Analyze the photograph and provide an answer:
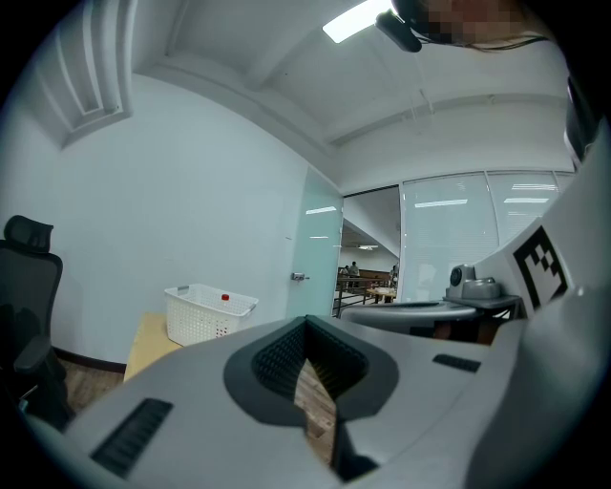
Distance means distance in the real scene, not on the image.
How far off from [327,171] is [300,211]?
131.5 centimetres

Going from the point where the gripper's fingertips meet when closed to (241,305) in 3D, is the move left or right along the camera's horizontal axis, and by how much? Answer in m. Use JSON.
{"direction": "left", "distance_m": 0.338}

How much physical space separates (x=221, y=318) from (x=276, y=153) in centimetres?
167.5

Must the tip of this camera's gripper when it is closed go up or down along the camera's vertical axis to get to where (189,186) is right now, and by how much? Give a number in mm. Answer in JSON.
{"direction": "up", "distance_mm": 510}

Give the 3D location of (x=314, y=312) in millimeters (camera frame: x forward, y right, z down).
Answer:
(1831, 125, 912)

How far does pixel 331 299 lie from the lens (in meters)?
2.10

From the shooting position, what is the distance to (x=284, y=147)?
1.55 meters

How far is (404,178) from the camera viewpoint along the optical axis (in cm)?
167.8

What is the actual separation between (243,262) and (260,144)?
1234 mm

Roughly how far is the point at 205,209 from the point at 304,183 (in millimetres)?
1212

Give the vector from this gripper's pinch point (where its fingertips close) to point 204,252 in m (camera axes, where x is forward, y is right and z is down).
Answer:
(0.907, -0.807, 0.008)

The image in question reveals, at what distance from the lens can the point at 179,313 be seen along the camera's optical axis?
42.0 cm

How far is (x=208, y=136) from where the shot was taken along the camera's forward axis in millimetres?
956

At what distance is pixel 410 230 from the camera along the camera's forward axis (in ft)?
5.14

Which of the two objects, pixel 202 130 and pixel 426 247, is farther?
pixel 426 247

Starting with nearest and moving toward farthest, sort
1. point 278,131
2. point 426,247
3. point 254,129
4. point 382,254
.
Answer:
point 254,129 < point 426,247 < point 278,131 < point 382,254

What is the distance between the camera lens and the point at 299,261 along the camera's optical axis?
168.3cm

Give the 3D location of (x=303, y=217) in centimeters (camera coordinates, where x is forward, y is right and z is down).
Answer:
(173.5, -2.6, -33.7)

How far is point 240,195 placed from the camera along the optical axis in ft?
4.00

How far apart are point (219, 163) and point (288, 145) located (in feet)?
3.96

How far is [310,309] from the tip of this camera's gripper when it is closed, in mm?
1848

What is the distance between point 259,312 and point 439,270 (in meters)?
2.04

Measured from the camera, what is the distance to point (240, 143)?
1172 mm

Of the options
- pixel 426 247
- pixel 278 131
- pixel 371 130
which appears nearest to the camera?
pixel 426 247

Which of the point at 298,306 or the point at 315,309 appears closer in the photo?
the point at 298,306

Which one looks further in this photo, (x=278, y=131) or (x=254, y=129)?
(x=278, y=131)

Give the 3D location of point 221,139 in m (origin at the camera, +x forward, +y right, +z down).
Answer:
(1.045, -0.763, -0.965)
